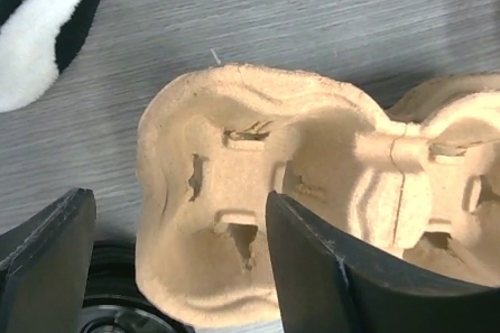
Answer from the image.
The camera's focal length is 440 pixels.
Q: In which lateral direction, left or right, does the brown pulp cup carrier located at (381, 183) sit relative to the gripper?
A: right
